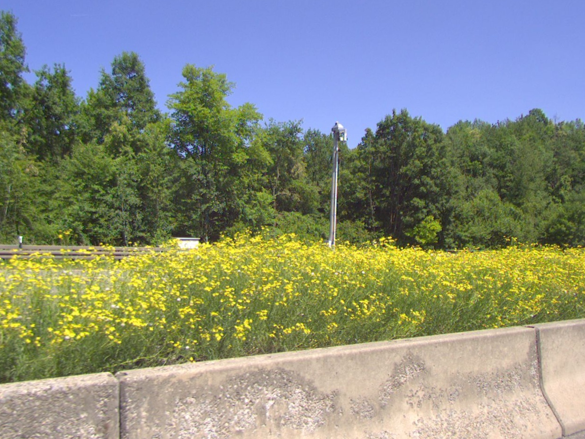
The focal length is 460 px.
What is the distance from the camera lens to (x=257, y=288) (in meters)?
2.94

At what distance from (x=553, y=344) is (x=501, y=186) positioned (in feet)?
260

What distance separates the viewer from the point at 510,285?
4427 millimetres

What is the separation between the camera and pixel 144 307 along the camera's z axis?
2.59 metres

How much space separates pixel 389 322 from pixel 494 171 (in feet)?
271

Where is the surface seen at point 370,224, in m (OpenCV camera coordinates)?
(6.63, 0.46, 40.76)

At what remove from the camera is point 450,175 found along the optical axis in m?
39.0

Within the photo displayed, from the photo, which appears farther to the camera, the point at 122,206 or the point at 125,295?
the point at 122,206

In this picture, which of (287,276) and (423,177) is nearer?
(287,276)

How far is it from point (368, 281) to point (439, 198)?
121 ft

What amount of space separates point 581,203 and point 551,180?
634 inches

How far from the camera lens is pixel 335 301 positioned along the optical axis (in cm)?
357

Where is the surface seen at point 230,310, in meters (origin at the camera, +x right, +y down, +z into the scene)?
(-0.39, 0.55, 2.86)

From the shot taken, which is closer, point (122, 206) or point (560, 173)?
point (122, 206)

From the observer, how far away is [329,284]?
3.38 metres

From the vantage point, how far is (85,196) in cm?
3256

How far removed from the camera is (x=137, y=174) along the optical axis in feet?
99.5

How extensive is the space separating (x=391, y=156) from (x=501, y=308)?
37.8 metres

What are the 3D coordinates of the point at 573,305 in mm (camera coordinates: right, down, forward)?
(2972, 892, 5213)

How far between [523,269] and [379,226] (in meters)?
33.9

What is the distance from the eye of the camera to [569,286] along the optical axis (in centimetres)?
487

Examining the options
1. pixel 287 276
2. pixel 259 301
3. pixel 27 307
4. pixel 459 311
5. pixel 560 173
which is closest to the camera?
pixel 27 307

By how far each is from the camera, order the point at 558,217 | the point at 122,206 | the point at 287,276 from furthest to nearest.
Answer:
1. the point at 558,217
2. the point at 122,206
3. the point at 287,276
